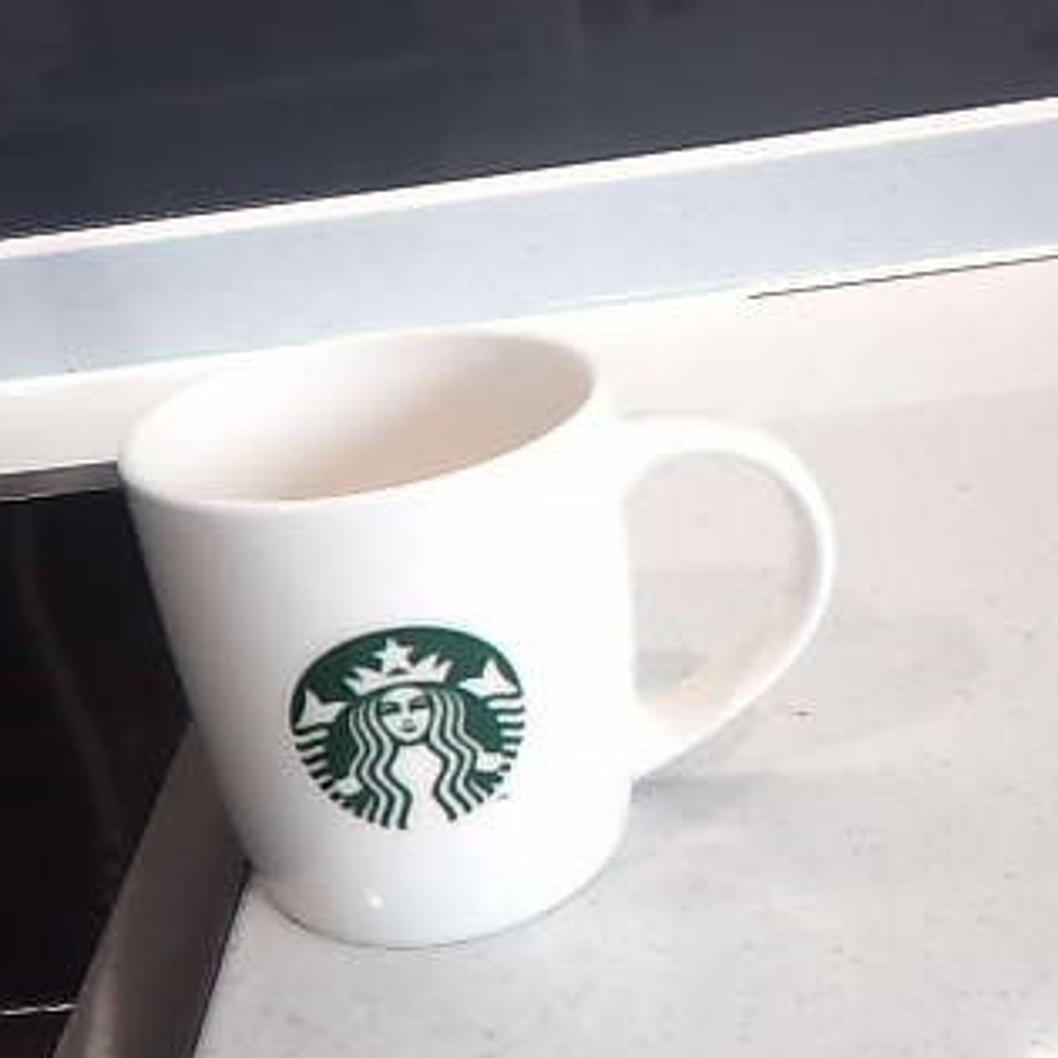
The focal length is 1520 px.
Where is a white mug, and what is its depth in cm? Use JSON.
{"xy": [377, 522], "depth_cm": 23.3}
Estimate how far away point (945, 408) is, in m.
0.460
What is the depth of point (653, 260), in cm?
58.3
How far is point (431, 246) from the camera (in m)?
0.583
